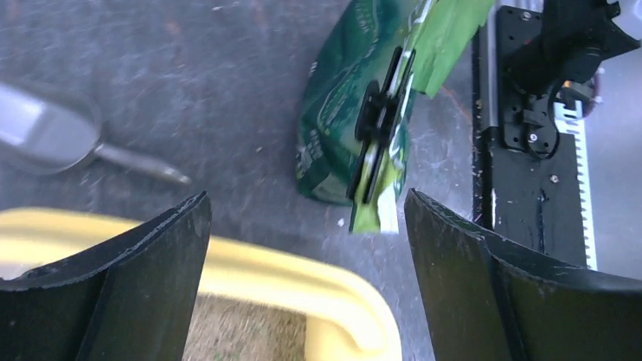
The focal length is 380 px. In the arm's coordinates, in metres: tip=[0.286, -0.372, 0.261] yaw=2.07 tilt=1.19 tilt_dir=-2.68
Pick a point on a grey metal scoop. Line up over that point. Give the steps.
Grey metal scoop: at (30, 120)
Where the gripper would land: (287, 244)
Gap right in the image ≈ -0.257 m
Gap up in the image ≈ 0.114 m
Image right, in the arm's axes = (cos(yaw), sin(yaw)) = (cos(2.07), sin(2.07)) = (-0.479, 0.878)
Image up, in the arm's axes = (-sin(yaw), cos(yaw)) = (-0.878, -0.479)
Move = gap right × image right + gap up × image up = -0.257 × (-0.479, 0.878) + 0.114 × (-0.878, -0.479) = (0.023, -0.280) m
Goal = tip + move = (0.286, -0.372) + (0.023, -0.280) = (0.309, -0.652) m
Length of the move = √(0.023² + (-0.280)²) = 0.281 m
Lined up to begin with (within 0.02 m)? 0.281 ≥ 0.02, so no
